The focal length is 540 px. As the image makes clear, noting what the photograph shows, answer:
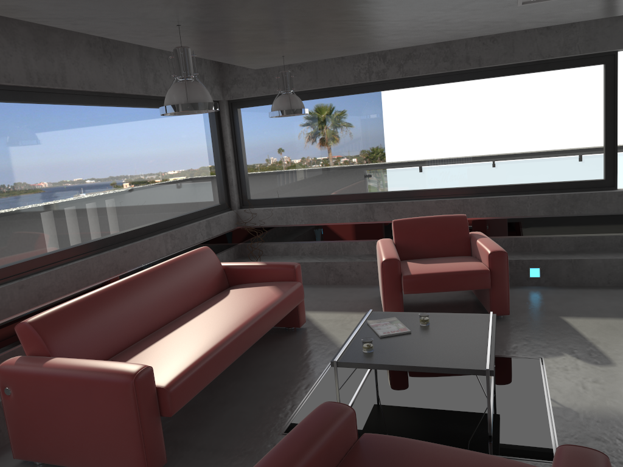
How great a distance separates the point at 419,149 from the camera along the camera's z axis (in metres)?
6.71

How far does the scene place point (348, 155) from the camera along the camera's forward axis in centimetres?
703

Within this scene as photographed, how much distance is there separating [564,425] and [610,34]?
4.34 m

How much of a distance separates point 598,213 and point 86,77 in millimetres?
5488

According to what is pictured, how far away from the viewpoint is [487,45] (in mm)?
6064

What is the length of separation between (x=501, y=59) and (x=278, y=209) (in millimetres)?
3286

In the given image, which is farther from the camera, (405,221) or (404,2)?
(405,221)

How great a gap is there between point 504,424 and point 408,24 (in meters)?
2.98

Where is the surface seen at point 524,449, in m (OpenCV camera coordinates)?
(1.21, 1.22, 3.05)

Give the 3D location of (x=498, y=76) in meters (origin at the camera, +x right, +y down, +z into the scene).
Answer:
(2.17, -1.81, 6.25)

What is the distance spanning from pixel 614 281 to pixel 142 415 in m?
5.02

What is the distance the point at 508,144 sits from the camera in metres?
6.36

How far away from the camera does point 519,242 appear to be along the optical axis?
6.35 m

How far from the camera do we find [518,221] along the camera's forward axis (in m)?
6.31

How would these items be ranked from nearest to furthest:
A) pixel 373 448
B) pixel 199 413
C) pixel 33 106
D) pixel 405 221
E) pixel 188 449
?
pixel 373 448
pixel 188 449
pixel 199 413
pixel 33 106
pixel 405 221

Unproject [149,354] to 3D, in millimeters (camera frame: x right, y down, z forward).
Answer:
(-1089, 815, 3624)

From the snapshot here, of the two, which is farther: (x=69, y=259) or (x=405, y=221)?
(x=405, y=221)

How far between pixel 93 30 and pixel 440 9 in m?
2.34

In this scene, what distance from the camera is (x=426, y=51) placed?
20.6 ft

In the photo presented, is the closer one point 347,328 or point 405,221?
point 347,328

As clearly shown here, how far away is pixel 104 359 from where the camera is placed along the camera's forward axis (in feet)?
12.2

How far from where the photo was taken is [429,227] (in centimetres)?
579

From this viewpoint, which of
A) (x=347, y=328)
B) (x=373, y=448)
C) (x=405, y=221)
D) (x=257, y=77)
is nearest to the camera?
(x=373, y=448)
